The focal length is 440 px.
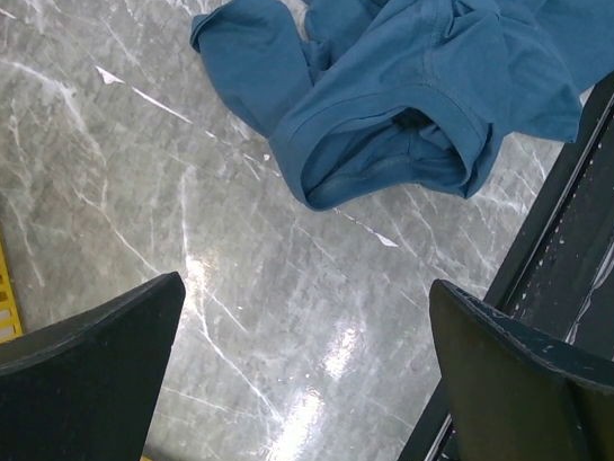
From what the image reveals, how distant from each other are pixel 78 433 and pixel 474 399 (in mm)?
87

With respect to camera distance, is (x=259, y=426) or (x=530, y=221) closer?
(x=259, y=426)

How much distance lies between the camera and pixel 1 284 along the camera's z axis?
1.213 feet

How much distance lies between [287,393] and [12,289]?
26.2 cm

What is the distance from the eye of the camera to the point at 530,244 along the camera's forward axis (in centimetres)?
44.4

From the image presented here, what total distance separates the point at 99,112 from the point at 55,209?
0.316 feet

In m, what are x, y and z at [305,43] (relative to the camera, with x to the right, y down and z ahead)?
(-0.001, -0.169, 0.400)

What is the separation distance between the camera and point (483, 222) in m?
0.437

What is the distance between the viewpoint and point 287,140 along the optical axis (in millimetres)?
336

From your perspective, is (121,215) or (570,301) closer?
(121,215)

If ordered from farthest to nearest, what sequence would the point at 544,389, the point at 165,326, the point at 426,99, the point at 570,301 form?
the point at 570,301 → the point at 426,99 → the point at 165,326 → the point at 544,389

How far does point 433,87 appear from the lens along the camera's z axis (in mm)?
320

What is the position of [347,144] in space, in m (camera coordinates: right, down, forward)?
(0.036, -0.075, 0.385)

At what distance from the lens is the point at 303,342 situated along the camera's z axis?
414 mm

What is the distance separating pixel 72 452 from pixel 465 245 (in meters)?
0.404

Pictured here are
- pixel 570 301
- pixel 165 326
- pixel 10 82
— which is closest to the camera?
pixel 165 326

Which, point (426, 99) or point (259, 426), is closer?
point (426, 99)

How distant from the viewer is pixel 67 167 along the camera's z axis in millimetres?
403

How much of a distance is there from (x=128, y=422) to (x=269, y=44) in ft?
1.215

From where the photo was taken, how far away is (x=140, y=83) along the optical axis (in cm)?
41.4

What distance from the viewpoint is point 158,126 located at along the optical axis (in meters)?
0.413

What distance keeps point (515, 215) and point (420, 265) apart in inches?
4.43

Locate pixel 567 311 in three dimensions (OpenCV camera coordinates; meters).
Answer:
(0.266, 0.083, 0.437)
